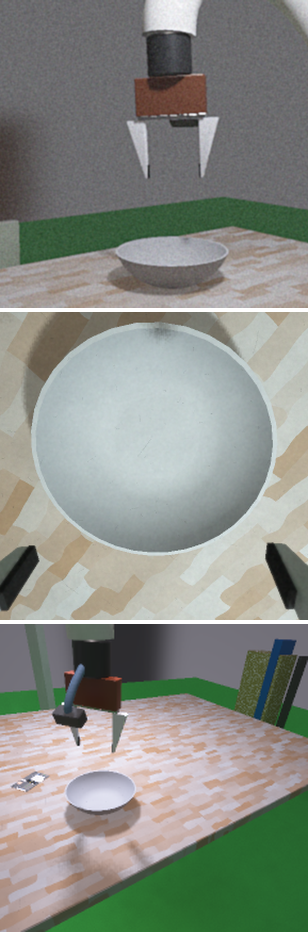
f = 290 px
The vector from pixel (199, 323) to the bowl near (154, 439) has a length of 91mm.
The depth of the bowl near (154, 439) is 231mm.
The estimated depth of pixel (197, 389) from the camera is 209mm.
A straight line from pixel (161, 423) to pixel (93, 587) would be 187mm long.
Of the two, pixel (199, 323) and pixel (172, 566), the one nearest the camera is pixel (199, 323).
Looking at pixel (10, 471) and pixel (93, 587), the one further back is pixel (93, 587).
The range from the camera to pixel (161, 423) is 225mm.
